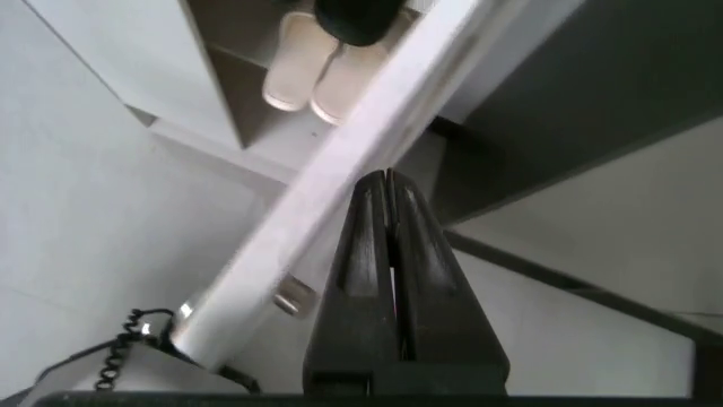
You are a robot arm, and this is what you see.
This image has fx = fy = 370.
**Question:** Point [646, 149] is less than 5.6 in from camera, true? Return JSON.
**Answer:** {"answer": false}

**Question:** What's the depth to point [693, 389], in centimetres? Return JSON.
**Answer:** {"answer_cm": 101.5}

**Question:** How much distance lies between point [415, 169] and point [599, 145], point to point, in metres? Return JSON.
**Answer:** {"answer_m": 0.655}

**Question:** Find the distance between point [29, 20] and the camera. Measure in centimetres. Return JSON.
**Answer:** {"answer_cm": 89.6}

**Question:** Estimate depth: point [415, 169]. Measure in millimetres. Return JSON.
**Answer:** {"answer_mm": 1048}

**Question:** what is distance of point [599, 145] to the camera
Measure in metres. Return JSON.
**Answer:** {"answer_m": 0.402}

